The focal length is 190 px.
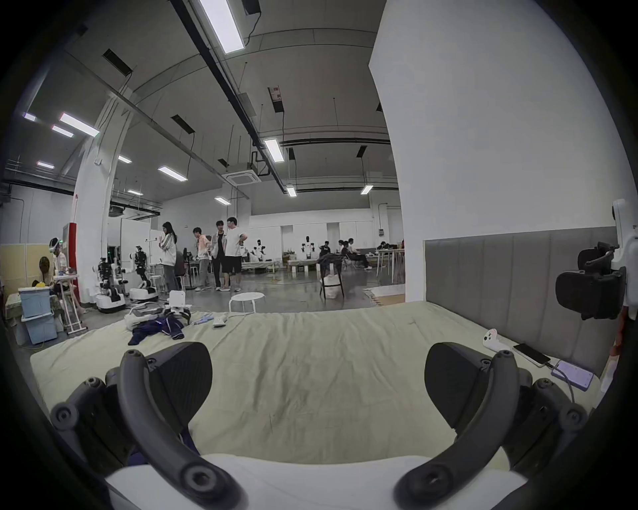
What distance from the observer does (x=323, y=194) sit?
7.762 meters

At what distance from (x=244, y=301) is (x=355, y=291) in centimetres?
261.0

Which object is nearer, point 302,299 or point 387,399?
point 387,399

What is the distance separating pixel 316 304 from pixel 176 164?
7.726 m

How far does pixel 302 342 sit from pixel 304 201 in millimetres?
7518

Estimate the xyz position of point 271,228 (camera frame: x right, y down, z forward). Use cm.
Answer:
(-194.7, -111.4, 747.0)

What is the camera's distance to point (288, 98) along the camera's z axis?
13.776 ft

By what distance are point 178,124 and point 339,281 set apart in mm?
6799

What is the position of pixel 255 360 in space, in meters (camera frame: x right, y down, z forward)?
(-0.209, 0.344, 0.535)

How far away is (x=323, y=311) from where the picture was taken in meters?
1.041

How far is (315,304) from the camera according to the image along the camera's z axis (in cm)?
294.6

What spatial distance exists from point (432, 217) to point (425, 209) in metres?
0.105

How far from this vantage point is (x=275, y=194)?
7.723 metres

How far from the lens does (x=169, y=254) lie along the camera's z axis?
117.05 inches

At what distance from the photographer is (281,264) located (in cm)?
728.6

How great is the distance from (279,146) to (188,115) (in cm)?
340.8

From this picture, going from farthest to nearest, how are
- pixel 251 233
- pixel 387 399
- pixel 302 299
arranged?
pixel 251 233 > pixel 302 299 > pixel 387 399

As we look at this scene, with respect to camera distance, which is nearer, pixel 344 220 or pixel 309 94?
pixel 309 94

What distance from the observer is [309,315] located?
3.254 feet

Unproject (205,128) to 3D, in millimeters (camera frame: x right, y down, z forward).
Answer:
(-3802, -4265, 4625)

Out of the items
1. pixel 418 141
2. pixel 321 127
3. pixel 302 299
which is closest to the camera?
pixel 418 141

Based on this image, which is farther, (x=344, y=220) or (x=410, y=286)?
(x=344, y=220)

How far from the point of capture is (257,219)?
7.496 meters
